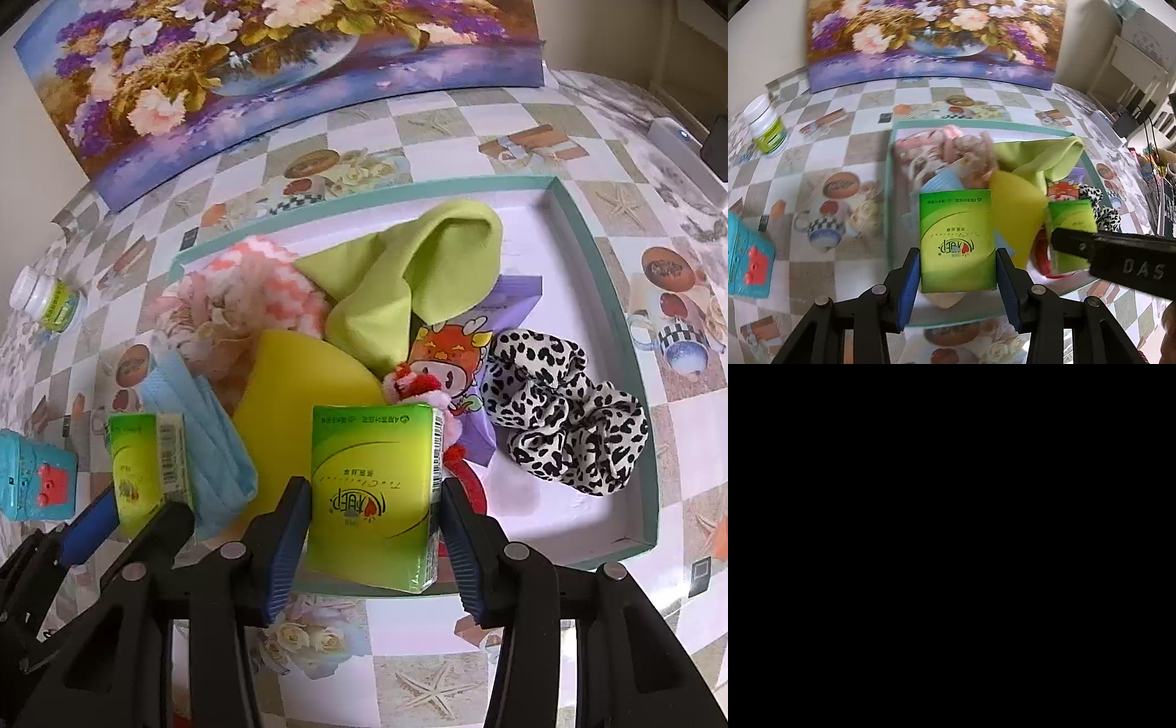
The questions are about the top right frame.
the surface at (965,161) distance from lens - 0.18 meters
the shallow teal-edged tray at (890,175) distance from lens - 0.20 meters
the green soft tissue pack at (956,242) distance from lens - 0.11 meters
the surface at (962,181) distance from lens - 0.17 meters
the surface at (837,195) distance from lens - 0.20 meters
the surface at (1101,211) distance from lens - 0.20 meters
